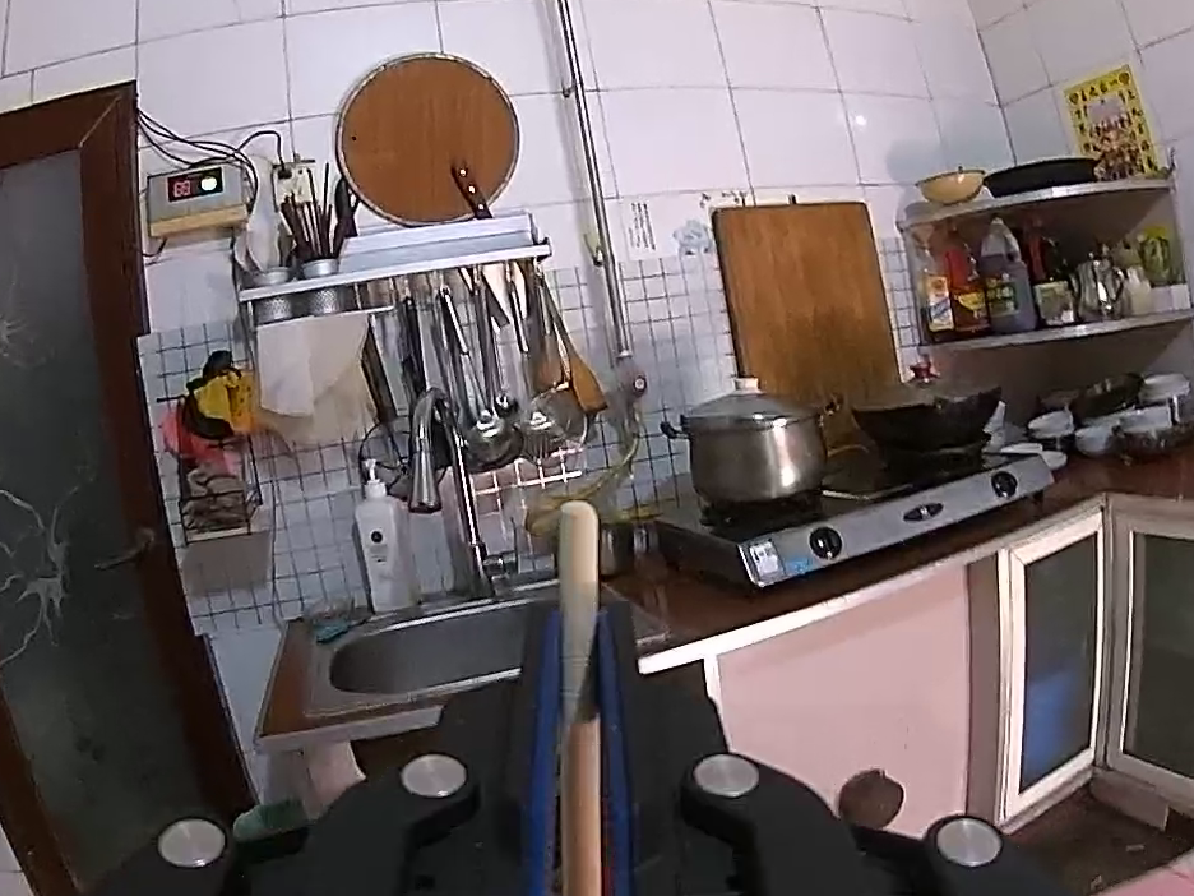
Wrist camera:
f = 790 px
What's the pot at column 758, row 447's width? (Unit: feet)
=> 0.8 feet
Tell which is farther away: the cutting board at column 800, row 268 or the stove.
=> the cutting board
